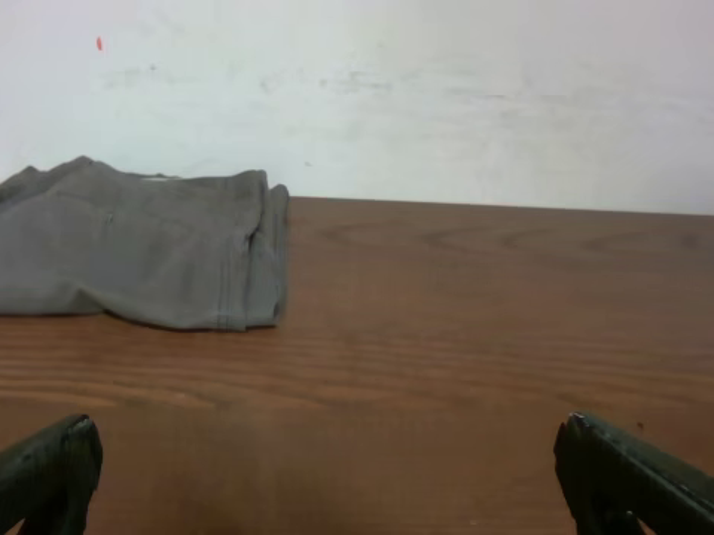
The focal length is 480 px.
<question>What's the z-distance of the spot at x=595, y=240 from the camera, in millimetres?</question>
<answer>583 millimetres</answer>
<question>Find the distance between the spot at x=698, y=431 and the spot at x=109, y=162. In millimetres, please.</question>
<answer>609 millimetres</answer>
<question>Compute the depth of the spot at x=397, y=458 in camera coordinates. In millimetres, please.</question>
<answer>289 millimetres</answer>
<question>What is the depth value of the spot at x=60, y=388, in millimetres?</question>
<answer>301 millimetres</answer>
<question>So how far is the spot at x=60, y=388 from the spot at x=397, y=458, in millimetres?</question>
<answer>220 millimetres</answer>
